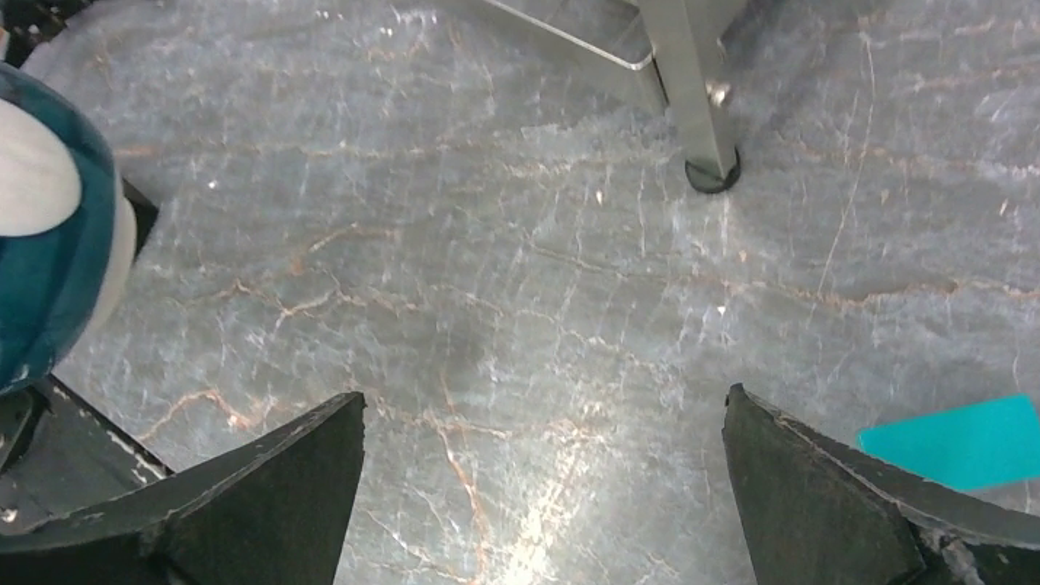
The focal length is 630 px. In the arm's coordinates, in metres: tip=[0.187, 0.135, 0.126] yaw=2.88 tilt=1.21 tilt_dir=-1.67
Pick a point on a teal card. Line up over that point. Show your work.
Teal card: at (975, 447)
Where the gripper would land: (658, 452)
Gap right in the image ≈ 0.105 m
Gap up in the image ≈ -0.005 m
Image right, in the arm's axes = (cos(yaw), sin(yaw)) = (cos(2.88), sin(2.88)) = (-0.966, 0.259)
Image up, in the arm's axes = (-sin(yaw), cos(yaw)) = (-0.259, -0.966)
Move = gap right × image right + gap up × image up = 0.105 × (-0.966, 0.259) + (-0.005) × (-0.259, -0.966) = (-0.100, 0.032) m
New position = tip + move = (0.187, 0.135) + (-0.100, 0.032) = (0.087, 0.167) m
Distance to move = √((-0.100)² + 0.032²) = 0.105 m
Lined up before moving (within 0.02 m)? 0.105 ≥ 0.02, so no
